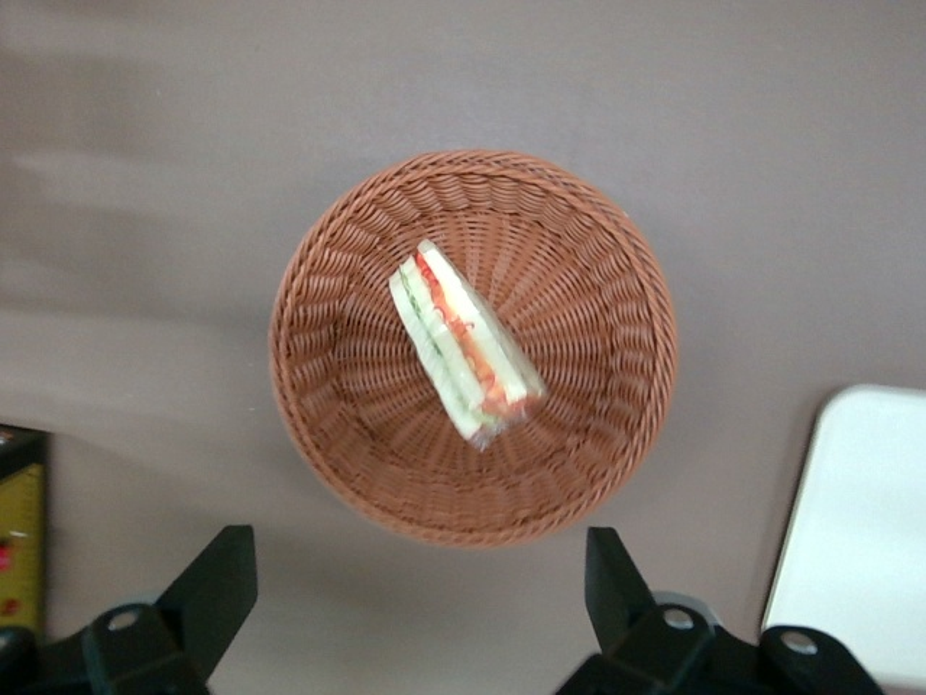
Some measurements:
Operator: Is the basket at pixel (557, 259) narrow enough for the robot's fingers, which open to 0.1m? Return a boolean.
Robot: false
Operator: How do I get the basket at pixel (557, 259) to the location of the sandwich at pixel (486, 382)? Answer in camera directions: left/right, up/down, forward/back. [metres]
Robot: left by 0.057, then down by 0.089, then back by 0.090
